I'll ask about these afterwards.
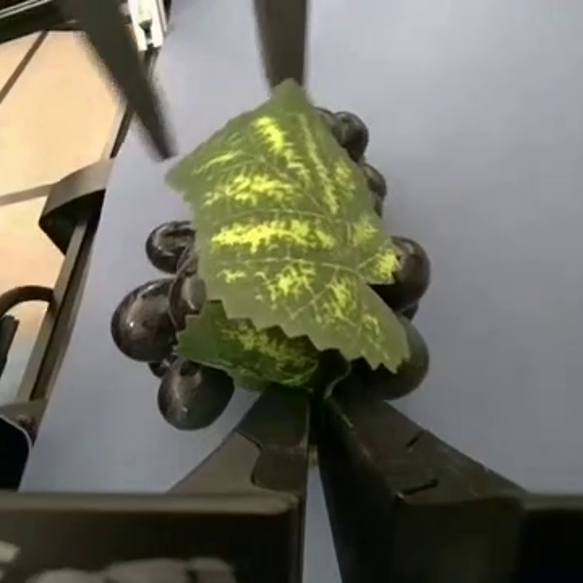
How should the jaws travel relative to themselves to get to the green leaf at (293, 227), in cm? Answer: left: 0.5, up: 3.6, back: 1.5
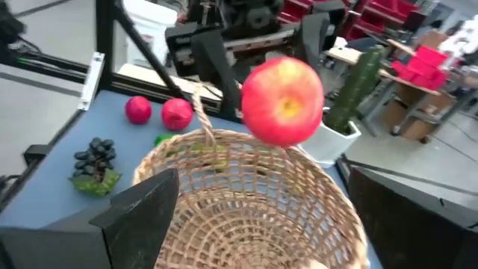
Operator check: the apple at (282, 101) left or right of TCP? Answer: right
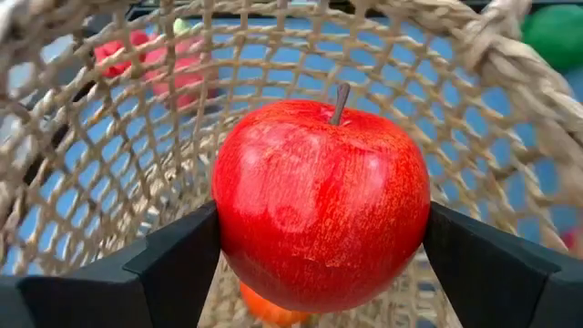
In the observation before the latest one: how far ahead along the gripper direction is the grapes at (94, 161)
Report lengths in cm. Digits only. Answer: 30.2
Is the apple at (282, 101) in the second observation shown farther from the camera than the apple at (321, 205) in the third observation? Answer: Yes
